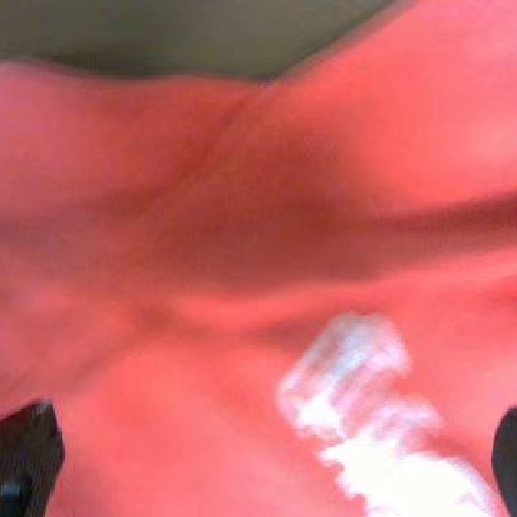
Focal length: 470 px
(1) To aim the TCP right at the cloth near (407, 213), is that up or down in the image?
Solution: Going by the hand-eye camera, the hand must shift toward the cloth up.
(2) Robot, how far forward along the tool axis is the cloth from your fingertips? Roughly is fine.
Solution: Counting only the direction the gripper points, the cloth is ahead of the jaw tips by 9 cm.
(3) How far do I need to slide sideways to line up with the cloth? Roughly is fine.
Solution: With respect to the gripper tips, the lateral displacement of the cloth is 5 cm right.
